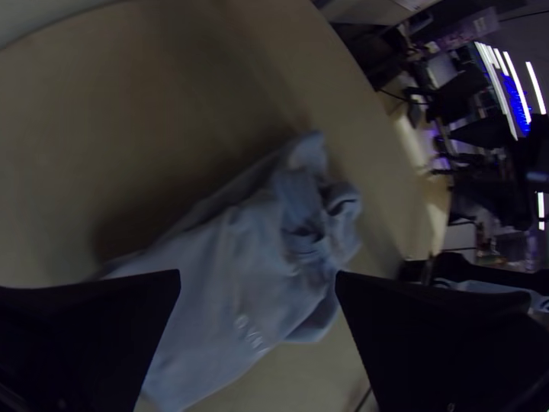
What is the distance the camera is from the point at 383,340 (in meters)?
0.069

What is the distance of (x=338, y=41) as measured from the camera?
0.525 m

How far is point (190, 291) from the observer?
189 millimetres

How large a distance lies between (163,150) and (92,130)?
0.078 metres

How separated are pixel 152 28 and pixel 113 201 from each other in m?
0.228

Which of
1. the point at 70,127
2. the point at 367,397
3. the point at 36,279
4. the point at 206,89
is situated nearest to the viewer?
the point at 36,279

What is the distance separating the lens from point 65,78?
18.3 centimetres

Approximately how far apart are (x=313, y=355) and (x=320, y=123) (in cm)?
35.1

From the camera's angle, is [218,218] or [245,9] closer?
[218,218]

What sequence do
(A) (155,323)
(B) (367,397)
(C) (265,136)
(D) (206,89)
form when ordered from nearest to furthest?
(A) (155,323) < (D) (206,89) < (C) (265,136) < (B) (367,397)

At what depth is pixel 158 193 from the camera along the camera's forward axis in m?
0.236

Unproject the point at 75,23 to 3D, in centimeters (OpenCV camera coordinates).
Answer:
(-23.4, -22.4, 18.8)

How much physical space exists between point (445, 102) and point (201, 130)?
3.979ft

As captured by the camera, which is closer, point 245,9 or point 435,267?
point 245,9

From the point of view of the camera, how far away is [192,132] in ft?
0.883

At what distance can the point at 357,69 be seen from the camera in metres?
0.548

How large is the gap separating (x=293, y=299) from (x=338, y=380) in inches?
9.30

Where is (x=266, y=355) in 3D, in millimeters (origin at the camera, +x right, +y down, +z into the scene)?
(-7, 179, 279)

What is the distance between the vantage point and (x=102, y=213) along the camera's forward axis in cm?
20.0

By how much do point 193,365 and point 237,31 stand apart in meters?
0.431

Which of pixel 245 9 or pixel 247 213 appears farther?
pixel 245 9

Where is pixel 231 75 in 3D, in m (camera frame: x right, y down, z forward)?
(-0.055, -0.174, 0.316)

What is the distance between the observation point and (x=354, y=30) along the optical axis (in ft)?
6.169
